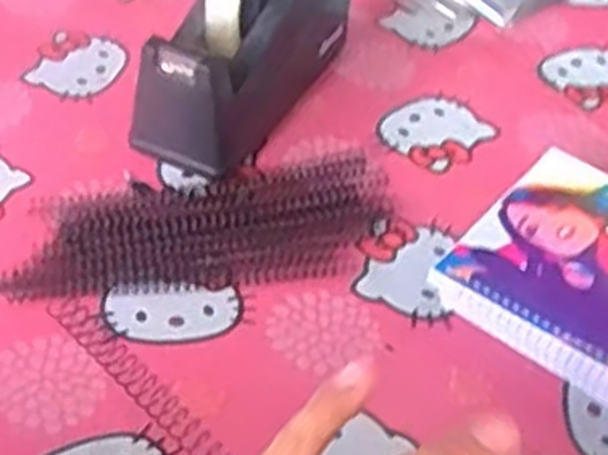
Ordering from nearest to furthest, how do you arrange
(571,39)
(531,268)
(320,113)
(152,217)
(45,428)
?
1. (45,428)
2. (531,268)
3. (152,217)
4. (320,113)
5. (571,39)

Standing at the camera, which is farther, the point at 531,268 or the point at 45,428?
the point at 531,268

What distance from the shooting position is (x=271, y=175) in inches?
27.23

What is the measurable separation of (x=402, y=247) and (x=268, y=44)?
166 millimetres

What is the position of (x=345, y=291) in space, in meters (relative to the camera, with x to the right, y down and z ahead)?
(0.026, 0.039, 0.624)

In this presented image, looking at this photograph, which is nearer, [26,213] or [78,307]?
[78,307]

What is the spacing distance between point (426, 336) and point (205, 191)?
181 mm

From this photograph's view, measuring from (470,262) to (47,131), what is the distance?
32.5 cm

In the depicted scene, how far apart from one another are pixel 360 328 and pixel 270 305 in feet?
0.184

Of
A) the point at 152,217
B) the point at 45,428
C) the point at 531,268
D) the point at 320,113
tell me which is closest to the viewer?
the point at 45,428

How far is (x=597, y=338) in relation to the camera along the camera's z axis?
1.825ft

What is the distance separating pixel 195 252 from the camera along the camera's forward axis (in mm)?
631

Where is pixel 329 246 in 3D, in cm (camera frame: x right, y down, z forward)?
(1.6, 1.2, 64.7)

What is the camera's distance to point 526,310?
1.866 ft

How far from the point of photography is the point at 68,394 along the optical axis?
0.552 meters

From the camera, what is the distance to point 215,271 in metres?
0.623

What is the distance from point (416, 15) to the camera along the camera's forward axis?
86.9 centimetres

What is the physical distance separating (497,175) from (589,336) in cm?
18.5

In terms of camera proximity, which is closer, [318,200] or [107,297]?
[107,297]

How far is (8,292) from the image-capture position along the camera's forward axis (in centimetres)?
59.6

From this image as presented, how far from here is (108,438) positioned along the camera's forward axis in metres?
0.532

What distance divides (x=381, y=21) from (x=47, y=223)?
1.160 ft

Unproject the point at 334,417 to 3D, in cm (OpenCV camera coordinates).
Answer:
(1.0, 6.1, 32.2)
